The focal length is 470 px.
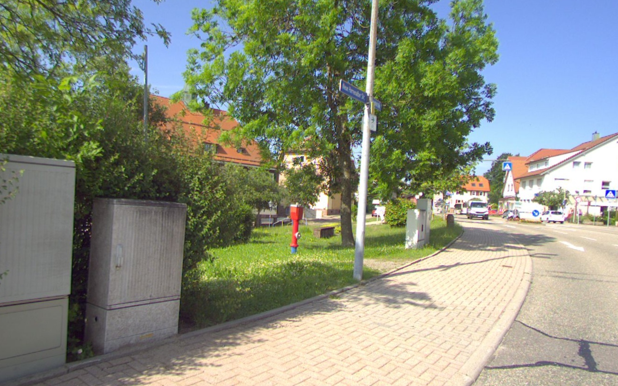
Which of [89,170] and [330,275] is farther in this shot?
[330,275]

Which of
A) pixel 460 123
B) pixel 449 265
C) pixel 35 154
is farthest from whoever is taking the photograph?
pixel 460 123

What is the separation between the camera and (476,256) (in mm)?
12473

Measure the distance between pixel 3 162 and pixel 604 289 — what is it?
9.54 m

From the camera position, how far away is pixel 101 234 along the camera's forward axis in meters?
3.64

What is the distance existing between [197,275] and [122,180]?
13.8 ft

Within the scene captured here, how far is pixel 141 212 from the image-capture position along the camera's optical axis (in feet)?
12.3

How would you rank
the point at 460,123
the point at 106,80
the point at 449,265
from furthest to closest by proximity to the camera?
the point at 460,123
the point at 449,265
the point at 106,80

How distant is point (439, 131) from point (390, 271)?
6.81 metres

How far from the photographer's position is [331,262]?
9.39 m

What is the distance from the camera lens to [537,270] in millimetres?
10994

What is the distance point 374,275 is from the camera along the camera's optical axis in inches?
327

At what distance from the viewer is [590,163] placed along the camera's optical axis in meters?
72.9

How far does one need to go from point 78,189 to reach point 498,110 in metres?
15.9

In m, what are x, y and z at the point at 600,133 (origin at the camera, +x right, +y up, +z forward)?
(44.40, 8.76, 78.57)

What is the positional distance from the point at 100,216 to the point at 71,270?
0.92 m

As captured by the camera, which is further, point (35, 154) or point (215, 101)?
point (215, 101)

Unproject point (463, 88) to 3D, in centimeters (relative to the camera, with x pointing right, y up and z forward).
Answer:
(507, 333, 1642)

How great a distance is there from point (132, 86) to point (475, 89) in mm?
13398

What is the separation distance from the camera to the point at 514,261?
39.3ft

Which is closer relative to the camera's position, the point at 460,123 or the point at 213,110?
the point at 213,110

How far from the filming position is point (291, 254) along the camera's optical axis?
11.3 m

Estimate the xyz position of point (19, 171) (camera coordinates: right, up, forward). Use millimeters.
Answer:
(-1956, 141, 2936)
